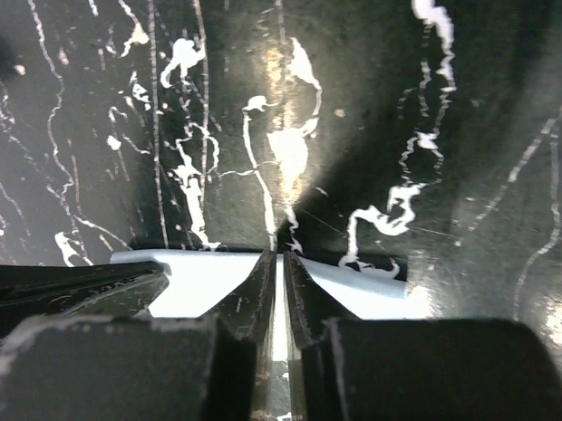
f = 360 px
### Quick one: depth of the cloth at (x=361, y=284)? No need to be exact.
The depth is 14 cm.

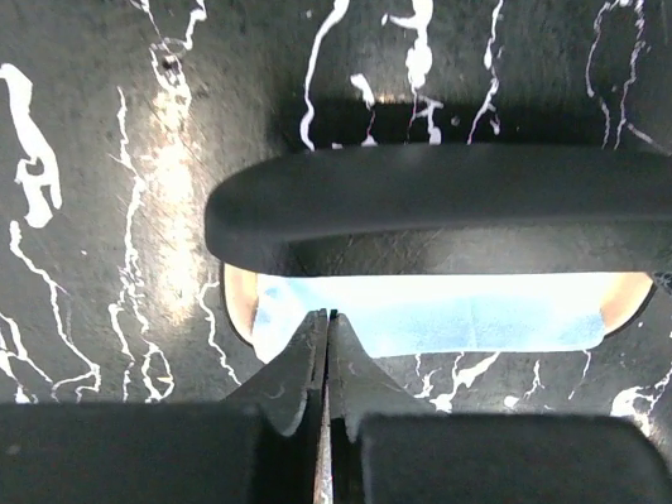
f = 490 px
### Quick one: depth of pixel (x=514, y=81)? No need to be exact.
The depth is 17 cm.

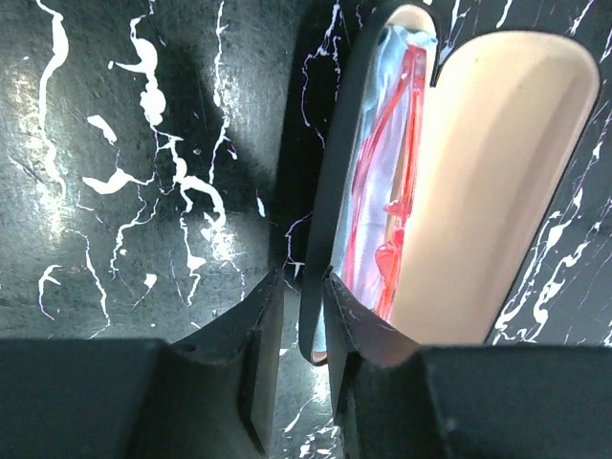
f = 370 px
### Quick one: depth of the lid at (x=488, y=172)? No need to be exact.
The depth is 21 cm.

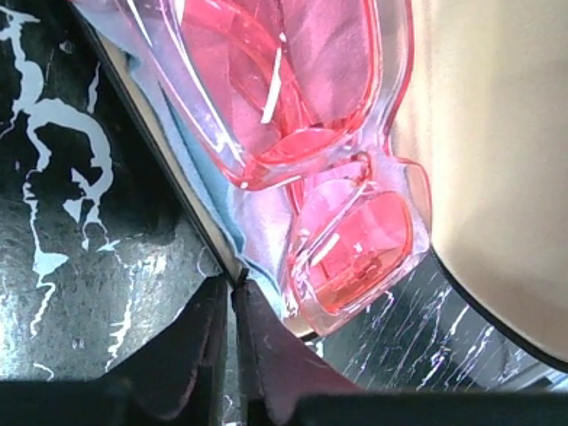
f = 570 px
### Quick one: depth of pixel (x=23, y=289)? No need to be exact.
The depth is 13 cm.

